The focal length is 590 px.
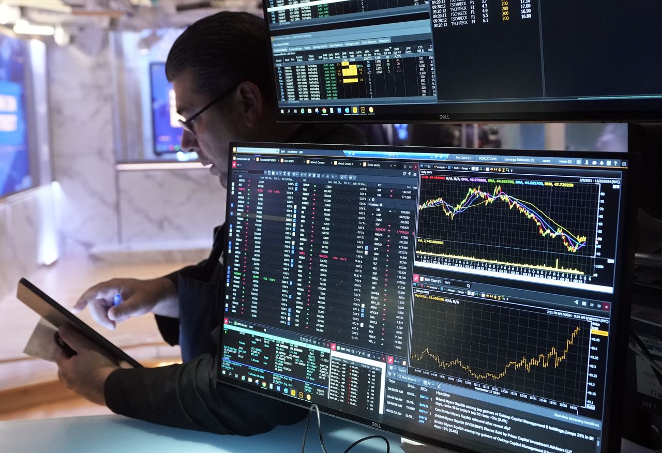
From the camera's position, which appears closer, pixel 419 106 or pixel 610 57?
pixel 610 57

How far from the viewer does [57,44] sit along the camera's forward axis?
5.62 meters

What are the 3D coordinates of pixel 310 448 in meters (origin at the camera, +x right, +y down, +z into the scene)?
(-0.03, 0.35, 0.93)

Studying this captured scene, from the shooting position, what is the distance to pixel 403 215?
30.6 inches

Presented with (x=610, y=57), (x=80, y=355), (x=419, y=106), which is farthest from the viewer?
(x=80, y=355)

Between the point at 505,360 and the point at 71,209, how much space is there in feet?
19.2

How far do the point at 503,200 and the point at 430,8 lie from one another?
349 millimetres

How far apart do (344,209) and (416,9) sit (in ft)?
1.09

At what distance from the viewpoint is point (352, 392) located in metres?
0.81

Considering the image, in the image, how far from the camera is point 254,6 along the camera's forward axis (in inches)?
194

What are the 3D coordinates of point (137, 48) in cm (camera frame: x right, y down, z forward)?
(-194, -179, 595)

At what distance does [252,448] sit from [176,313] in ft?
2.23

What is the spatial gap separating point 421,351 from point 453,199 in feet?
0.65

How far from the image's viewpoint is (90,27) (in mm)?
5633

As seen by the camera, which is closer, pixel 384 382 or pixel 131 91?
pixel 384 382

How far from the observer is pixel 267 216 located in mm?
901

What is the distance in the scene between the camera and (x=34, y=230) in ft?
16.8

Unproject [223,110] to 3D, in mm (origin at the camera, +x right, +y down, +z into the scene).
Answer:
(-236, -254, 1300)

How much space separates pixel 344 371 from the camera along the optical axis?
32.4 inches

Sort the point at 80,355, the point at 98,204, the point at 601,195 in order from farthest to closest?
the point at 98,204
the point at 80,355
the point at 601,195

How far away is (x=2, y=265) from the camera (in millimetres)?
4320

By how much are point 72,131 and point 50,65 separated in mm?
640

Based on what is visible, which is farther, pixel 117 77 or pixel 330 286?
pixel 117 77
